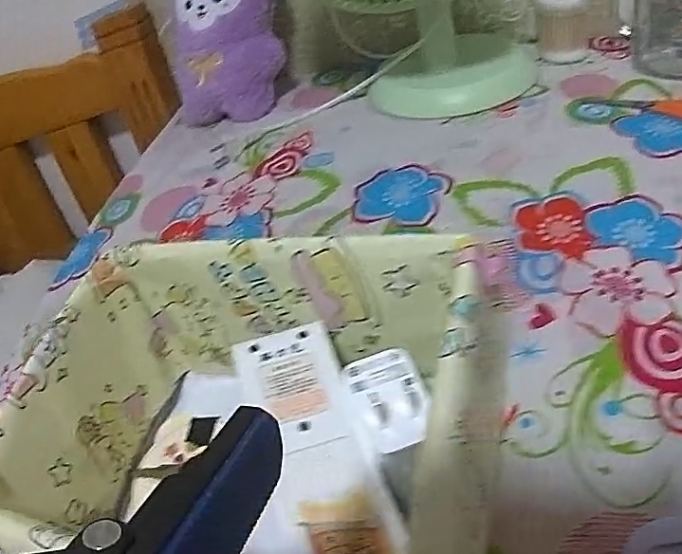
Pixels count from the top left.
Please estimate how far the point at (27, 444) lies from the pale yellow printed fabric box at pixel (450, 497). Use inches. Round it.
approximately 8 in
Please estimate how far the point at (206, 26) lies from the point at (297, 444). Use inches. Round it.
approximately 20 in
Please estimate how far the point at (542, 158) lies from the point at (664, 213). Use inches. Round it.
approximately 5 in
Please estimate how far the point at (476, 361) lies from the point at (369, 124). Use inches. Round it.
approximately 15 in
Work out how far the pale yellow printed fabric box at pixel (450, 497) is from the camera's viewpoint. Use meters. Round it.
approximately 0.16 m
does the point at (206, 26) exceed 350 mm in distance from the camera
yes
